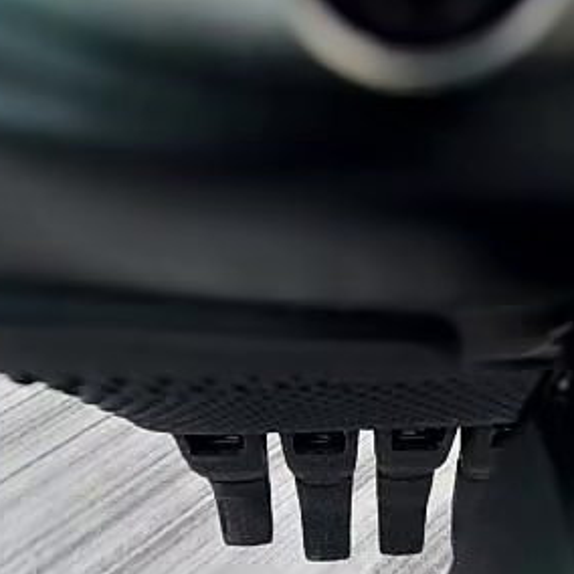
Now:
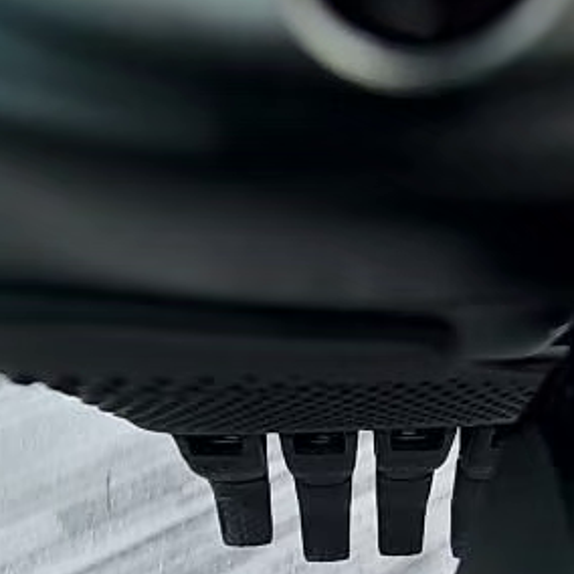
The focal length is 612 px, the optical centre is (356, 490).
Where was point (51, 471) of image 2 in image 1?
out of view
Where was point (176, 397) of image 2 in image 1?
on the gripper
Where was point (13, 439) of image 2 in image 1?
out of view
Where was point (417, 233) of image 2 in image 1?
on the gripper
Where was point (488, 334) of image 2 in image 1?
on the gripper
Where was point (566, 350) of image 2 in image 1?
on the gripper
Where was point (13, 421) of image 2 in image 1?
out of view
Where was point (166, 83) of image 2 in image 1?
on the gripper
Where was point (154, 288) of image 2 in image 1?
on the gripper
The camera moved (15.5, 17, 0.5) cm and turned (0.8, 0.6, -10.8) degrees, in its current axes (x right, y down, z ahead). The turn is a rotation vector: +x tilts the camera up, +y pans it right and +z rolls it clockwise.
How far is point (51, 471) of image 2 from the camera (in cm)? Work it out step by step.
Match in image 1: out of view, so can't triangulate
Depth ≈ 58.3 cm
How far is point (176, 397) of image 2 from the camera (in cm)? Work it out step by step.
Match in image 1: it moves with the camera, so can't triangulate
Depth ≈ 7.8 cm
